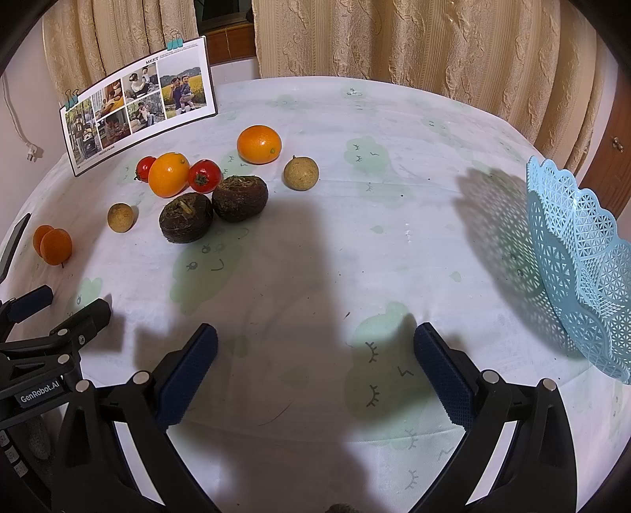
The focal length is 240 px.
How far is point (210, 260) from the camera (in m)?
0.142
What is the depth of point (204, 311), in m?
0.122
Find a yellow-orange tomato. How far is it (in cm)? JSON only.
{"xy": [169, 170], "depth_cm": 16.7}
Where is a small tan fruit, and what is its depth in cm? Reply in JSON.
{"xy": [301, 173], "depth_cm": 17.0}
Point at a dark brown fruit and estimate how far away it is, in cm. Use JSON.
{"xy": [239, 198], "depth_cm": 14.8}
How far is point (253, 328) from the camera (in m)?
0.118
